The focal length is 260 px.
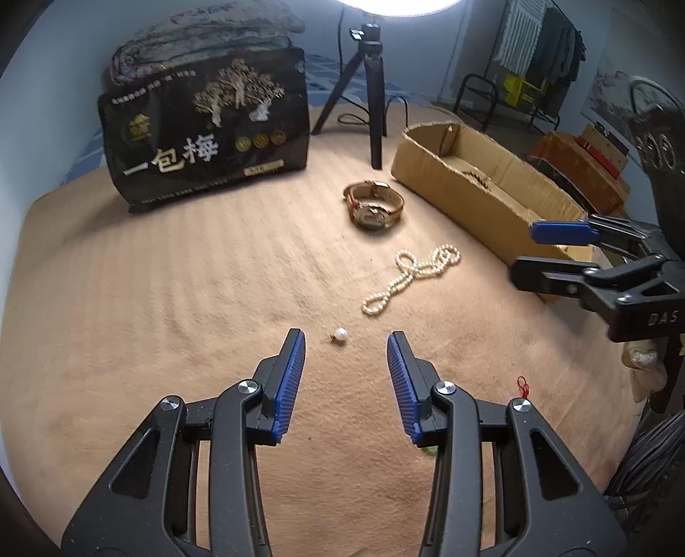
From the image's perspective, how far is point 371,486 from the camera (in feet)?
0.41

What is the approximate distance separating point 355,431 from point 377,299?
102 millimetres

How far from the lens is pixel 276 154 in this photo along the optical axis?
27.1 centimetres

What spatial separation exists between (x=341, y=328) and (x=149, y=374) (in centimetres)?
15.0

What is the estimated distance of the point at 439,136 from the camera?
33.6 centimetres

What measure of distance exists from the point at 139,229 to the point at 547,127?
11.955 feet

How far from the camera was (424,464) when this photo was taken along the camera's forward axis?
13.4 centimetres

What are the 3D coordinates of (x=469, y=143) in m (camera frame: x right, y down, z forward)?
(0.201, -0.201, 0.350)

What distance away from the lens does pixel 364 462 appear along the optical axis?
13.3 cm

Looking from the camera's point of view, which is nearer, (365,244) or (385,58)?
(365,244)

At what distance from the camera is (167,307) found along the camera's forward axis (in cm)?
17.7

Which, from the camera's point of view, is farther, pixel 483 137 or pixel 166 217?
pixel 483 137

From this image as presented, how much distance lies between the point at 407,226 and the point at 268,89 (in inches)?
8.32

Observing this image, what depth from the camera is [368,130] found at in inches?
16.06

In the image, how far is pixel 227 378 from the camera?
15.5 cm

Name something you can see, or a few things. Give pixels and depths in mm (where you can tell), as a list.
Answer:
- wristwatch (373, 205)
- glossy black pouch (205, 128): 221 mm
- single round white pearl (340, 333): 181 mm
- cream bead necklace (410, 279)

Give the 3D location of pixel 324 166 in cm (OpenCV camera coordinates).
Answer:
(-2.4, -13.3, 31.8)

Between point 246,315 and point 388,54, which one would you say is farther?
point 388,54
